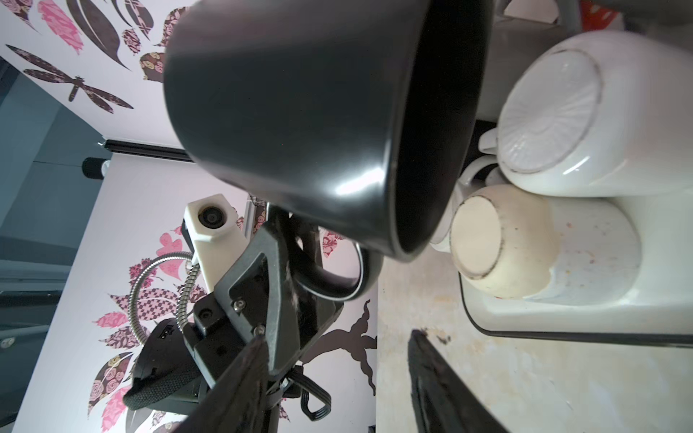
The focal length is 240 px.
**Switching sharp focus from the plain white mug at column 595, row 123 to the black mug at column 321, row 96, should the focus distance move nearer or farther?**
nearer

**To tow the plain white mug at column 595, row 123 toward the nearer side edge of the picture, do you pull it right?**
yes

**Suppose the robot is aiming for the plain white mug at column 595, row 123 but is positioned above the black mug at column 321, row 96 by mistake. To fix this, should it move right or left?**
right

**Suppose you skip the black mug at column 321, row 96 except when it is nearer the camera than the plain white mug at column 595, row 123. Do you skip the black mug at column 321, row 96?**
no

